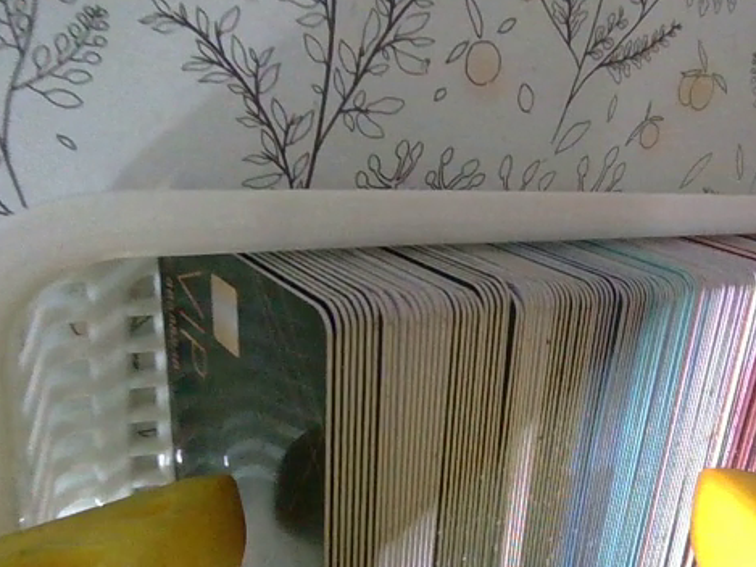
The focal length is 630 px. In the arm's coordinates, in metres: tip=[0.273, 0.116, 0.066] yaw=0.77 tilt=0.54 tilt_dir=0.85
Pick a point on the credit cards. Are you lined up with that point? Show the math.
Credit cards: pixel (585, 408)
Where the gripper would land: (468, 501)
Offset right in the picture ≈ 0.020 m
Offset up in the picture ≈ 0.010 m
Picture right, in the arm's axes = (cos(yaw), sin(yaw)) = (cos(0.77), sin(0.77)) = (0.718, 0.696)
Picture up, in the arm's axes = (-sin(yaw), cos(yaw)) = (-0.696, 0.718)
Move = offset right * picture right + offset up * picture up = 0.020 * (0.718, 0.696) + 0.010 * (-0.696, 0.718) = (0.007, 0.021) m
Goal = tip + move = (0.273, 0.116) + (0.007, 0.021) = (0.280, 0.137) m
Length of the move = sqrt(0.007^2 + 0.021^2) = 0.022 m
Lined up (within 0.02 m)? 0.022 >= 0.02, so no
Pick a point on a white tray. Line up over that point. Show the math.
White tray: pixel (263, 223)
Where the gripper would land: (468, 501)
Offset right in the picture ≈ -0.020 m
Offset up in the picture ≈ 0.044 m
Picture right, in the arm's axes = (cos(yaw), sin(yaw)) = (cos(0.77), sin(0.77)) = (0.718, 0.696)
Picture up, in the arm's axes = (-sin(yaw), cos(yaw)) = (-0.696, 0.718)
Move = offset right * picture right + offset up * picture up = -0.020 * (0.718, 0.696) + 0.044 * (-0.696, 0.718) = (-0.045, 0.018) m
Goal = tip + move = (0.273, 0.116) + (-0.045, 0.018) = (0.228, 0.134) m
Length of the move = sqrt((-0.045)^2 + 0.018^2) = 0.048 m
Lined up to begin with (within 0.02 m)? 0.048 >= 0.02, so no
